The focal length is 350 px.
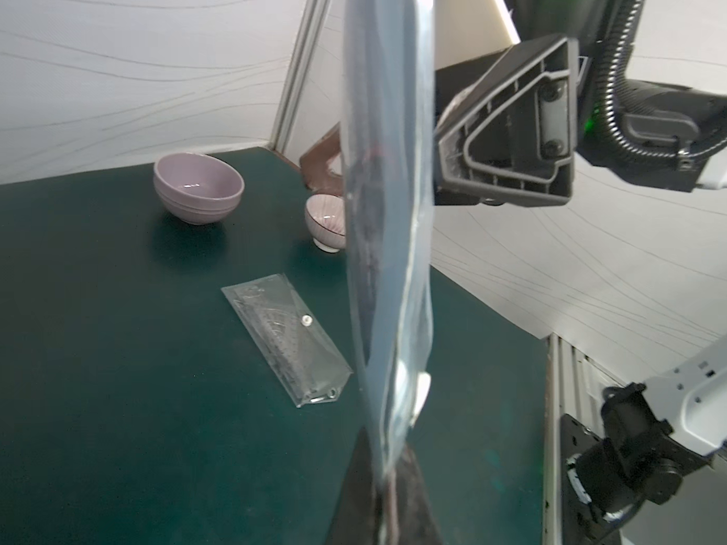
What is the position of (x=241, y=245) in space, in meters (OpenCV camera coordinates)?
(-0.176, -0.038, 0.519)

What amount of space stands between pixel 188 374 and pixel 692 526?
0.67m

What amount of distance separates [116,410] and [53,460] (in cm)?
4.6

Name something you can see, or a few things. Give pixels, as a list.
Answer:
- pouch [386, 164]

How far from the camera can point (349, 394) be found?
0.42m

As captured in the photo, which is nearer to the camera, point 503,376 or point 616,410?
point 616,410

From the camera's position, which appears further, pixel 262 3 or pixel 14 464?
pixel 262 3

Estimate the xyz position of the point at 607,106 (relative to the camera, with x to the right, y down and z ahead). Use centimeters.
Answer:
(14.3, -9.1, 19.4)

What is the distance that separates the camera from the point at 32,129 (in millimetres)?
432

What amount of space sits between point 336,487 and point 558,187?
12.18 inches

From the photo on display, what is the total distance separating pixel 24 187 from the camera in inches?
17.21

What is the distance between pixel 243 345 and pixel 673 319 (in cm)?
71.0

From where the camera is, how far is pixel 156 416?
0.32 metres

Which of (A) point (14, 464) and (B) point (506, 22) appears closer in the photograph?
(B) point (506, 22)

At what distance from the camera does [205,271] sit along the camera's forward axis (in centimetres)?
45.8

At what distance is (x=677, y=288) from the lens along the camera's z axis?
0.58 m

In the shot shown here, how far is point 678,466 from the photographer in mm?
359

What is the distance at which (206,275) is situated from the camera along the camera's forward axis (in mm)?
455
